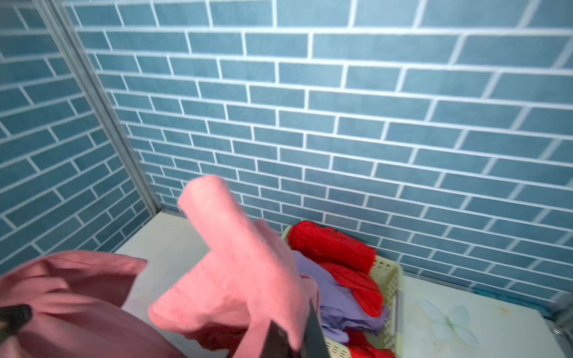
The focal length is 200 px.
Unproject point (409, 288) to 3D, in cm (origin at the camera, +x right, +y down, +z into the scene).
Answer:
(31.1, 25.5, 52.3)

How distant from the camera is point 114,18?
0.41 meters

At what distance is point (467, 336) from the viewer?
443 millimetres

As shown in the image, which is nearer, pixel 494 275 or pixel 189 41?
pixel 189 41

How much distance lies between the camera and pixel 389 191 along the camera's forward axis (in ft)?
1.48

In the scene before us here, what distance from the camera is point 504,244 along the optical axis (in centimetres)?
43.6

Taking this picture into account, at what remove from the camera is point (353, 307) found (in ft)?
1.36

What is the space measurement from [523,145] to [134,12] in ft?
2.41

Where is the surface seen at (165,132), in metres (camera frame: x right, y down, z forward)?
(-0.347, -0.134, 0.559)

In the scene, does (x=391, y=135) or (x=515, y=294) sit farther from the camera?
(x=515, y=294)

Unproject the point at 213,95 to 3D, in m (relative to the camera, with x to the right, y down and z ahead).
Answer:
(-0.171, -0.185, 0.449)

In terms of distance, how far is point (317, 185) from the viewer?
503 mm

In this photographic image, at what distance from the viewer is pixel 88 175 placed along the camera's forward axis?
0.56 m

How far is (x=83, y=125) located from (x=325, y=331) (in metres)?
0.74

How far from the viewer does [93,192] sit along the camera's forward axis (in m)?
0.58

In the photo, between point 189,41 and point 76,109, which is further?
point 76,109

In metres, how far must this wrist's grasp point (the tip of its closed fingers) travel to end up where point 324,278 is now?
0.38

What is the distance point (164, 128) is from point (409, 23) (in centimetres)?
58.2

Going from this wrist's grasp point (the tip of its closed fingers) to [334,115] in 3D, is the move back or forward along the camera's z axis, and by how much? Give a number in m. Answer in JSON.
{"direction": "forward", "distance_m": 0.300}

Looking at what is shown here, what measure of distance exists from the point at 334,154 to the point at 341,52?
0.594ft

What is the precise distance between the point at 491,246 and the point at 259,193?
0.56m

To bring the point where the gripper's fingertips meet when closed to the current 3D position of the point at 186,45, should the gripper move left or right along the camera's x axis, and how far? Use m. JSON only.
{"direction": "left", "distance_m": 0.207}

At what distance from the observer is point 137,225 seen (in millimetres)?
720

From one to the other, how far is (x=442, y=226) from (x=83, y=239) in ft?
3.10

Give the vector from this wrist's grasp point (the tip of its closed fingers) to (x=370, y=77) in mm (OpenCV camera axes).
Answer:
(137, -219, 245)
